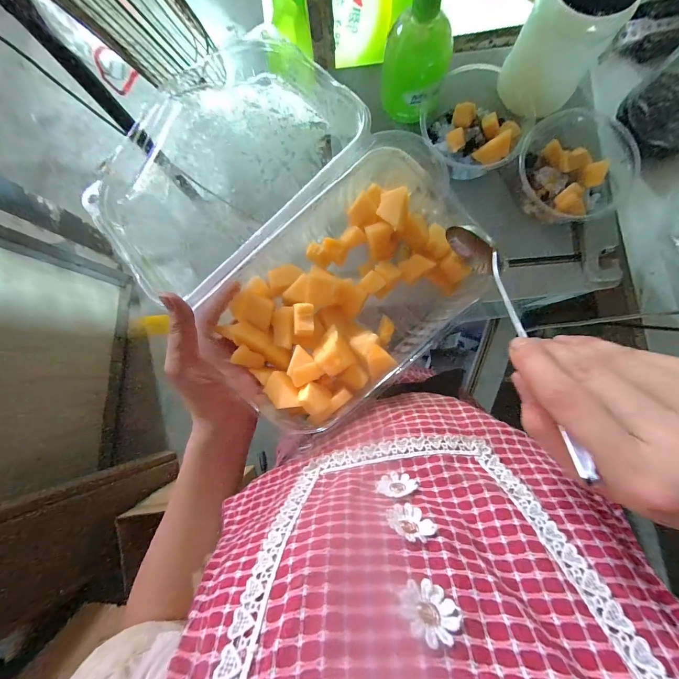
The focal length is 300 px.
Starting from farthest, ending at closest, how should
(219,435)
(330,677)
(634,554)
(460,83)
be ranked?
(460,83)
(219,435)
(634,554)
(330,677)

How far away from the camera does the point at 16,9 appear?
469 millimetres

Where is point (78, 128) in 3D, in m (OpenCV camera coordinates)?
(-1.173, -0.951, 1.346)

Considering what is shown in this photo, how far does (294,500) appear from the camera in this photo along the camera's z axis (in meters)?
0.208

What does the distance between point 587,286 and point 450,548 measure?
41.5cm

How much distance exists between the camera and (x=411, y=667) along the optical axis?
0.405 ft

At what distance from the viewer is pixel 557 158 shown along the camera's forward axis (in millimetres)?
370

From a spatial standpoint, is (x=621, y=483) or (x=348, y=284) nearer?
(x=621, y=483)

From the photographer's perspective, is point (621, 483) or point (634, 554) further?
point (634, 554)

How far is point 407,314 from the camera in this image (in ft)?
1.065

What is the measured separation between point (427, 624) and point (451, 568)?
0.104 ft

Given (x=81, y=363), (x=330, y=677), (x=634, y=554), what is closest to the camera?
(x=330, y=677)

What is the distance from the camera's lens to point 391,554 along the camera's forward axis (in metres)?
0.162

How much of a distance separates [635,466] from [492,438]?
0.367ft

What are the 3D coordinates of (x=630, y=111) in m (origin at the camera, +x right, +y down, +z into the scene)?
(0.466, -0.366, 0.479)

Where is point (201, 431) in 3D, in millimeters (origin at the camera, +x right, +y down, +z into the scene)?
(-126, 84, 273)

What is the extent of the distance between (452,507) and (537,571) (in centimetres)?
5.1

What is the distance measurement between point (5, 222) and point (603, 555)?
1383mm

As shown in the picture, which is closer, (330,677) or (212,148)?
(330,677)

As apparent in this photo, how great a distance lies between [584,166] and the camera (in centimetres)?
36.8

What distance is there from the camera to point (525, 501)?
19.1 centimetres

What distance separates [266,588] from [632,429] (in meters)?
0.190

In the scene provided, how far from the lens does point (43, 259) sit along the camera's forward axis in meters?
0.951
